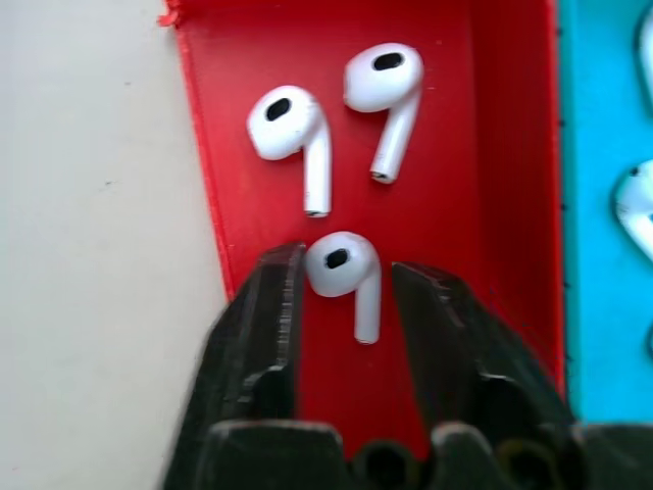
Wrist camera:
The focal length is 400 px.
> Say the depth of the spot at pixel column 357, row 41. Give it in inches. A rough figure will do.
4 in
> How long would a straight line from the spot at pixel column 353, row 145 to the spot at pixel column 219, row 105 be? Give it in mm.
38 mm
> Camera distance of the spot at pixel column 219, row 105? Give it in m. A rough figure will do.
0.11 m
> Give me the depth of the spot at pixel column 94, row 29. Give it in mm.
108 mm
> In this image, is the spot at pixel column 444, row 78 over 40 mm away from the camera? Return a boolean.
true
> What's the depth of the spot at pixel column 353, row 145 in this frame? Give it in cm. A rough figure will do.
11 cm
